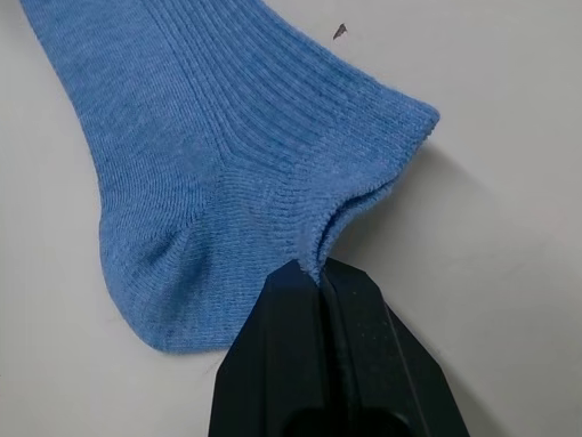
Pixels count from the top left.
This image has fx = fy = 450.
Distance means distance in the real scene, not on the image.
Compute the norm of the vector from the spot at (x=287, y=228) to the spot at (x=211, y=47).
roughly 2.9 in
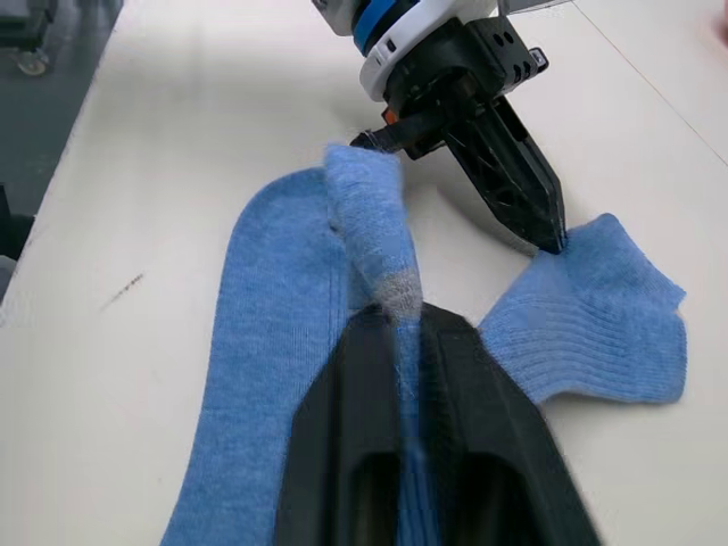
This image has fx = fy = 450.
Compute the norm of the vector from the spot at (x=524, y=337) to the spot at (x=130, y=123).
roughly 8.8 in
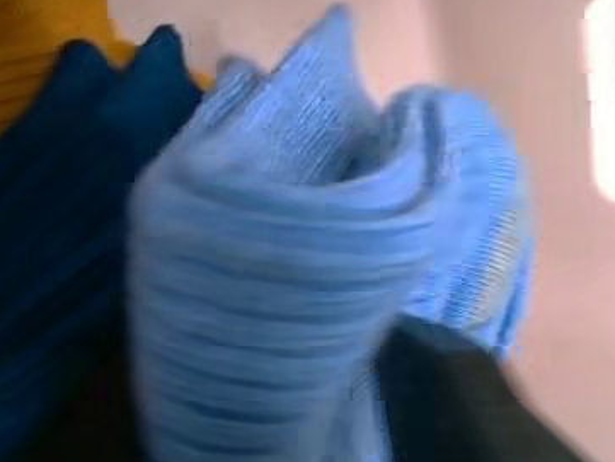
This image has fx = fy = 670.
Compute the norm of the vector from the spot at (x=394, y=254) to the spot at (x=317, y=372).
roughly 0.6 in
